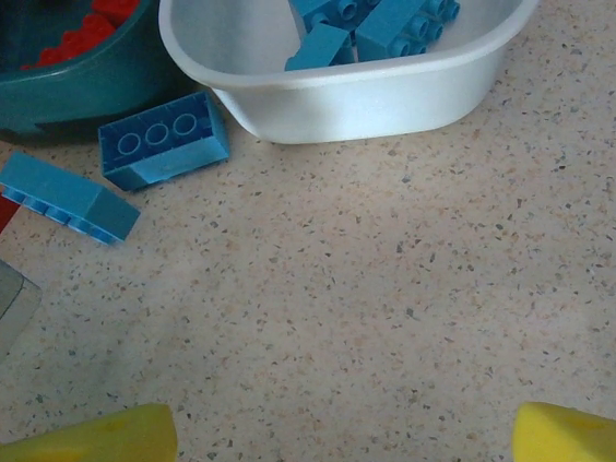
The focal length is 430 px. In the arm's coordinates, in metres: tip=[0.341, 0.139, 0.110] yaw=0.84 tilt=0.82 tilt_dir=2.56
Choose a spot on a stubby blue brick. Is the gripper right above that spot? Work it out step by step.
Stubby blue brick: pixel (160, 140)
Where the gripper would land: (377, 422)
Offset right in the picture ≈ -0.110 m
Offset up in the picture ≈ 0.144 m
Picture right, in the arm's axes = (cos(yaw), sin(yaw)) = (cos(0.84), sin(0.84)) = (0.667, 0.745)
Picture up, in the arm's axes = (-sin(yaw), cos(yaw)) = (-0.745, 0.667)
Move = offset right · picture right + offset up · picture up = -0.110 · (0.667, 0.745) + 0.144 · (-0.745, 0.667) = (-0.181, 0.014) m
Target = tip + move = (0.341, 0.139) + (-0.181, 0.014) = (0.160, 0.153) m
Distance to move = √((-0.181)² + 0.014²) = 0.182 m
Lined up (within 0.02 m)? 0.182 ≥ 0.02, so no
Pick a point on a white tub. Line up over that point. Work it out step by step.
White tub: pixel (346, 98)
Where the gripper would land: (377, 422)
Offset right in the picture ≈ -0.004 m
Offset up in the picture ≈ 0.130 m
Picture right, in the arm's axes = (cos(yaw), sin(yaw)) = (cos(0.84), sin(0.84)) = (0.667, 0.745)
Picture up, in the arm's axes = (-sin(yaw), cos(yaw)) = (-0.745, 0.667)
Move = offset right · picture right + offset up · picture up = -0.004 · (0.667, 0.745) + 0.130 · (-0.745, 0.667) = (-0.100, 0.084) m
Target = tip + move = (0.341, 0.139) + (-0.100, 0.084) = (0.241, 0.223) m
Distance to move = √((-0.100)² + 0.084²) = 0.131 m
Lined up before moving (within 0.02 m)? 0.131 ≥ 0.02, so no
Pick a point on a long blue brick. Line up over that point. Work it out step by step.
Long blue brick: pixel (68, 197)
Where the gripper would land: (377, 422)
Offset right in the picture ≈ -0.145 m
Offset up in the picture ≈ 0.105 m
Picture right, in the arm's axes = (cos(yaw), sin(yaw)) = (cos(0.84), sin(0.84)) = (0.667, 0.745)
Picture up, in the arm's axes = (-sin(yaw), cos(yaw)) = (-0.745, 0.667)
Move = offset right · picture right + offset up · picture up = -0.145 · (0.667, 0.745) + 0.105 · (-0.745, 0.667) = (-0.175, -0.038) m
Target = tip + move = (0.341, 0.139) + (-0.175, -0.038) = (0.166, 0.101) m
Distance to move = √((-0.175)² + (-0.038)²) = 0.179 m
Lined up before moving (within 0.02 m)? 0.179 ≥ 0.02, so no
